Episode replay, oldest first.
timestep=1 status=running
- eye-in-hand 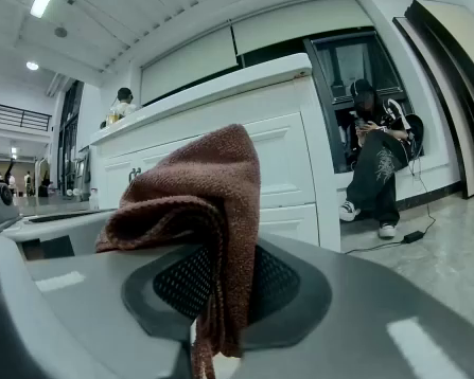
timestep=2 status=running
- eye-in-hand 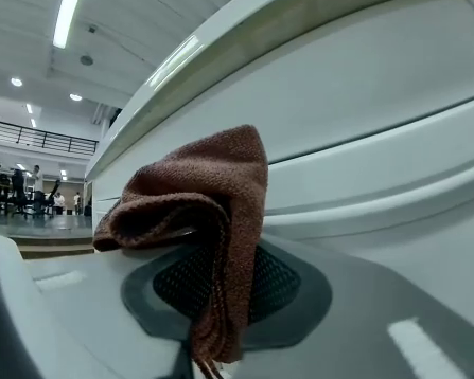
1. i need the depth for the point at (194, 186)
8.4 cm
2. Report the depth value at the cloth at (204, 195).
8.4 cm
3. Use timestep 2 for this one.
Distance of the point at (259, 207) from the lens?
9.1 cm
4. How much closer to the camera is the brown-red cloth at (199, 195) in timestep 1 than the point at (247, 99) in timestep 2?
4.1 cm
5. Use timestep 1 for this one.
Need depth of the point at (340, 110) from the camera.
139.0 cm
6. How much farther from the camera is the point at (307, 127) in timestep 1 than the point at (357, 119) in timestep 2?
27.0 cm
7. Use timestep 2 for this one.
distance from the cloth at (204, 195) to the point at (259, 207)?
3.1 cm
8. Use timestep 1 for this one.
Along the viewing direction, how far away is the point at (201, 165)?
8.4 cm
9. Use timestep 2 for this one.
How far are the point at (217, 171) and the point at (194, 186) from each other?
1.5 cm
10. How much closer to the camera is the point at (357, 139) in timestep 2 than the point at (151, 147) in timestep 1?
44.2 cm
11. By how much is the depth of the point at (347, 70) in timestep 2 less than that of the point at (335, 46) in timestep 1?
109.4 cm
